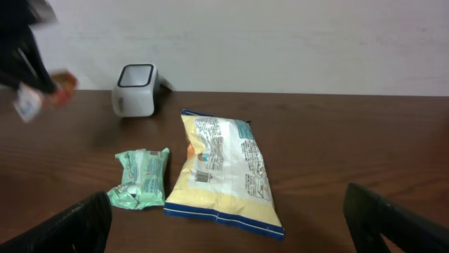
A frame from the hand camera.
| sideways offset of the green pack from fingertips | 10 cm left. |
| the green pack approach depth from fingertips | 14 cm. |
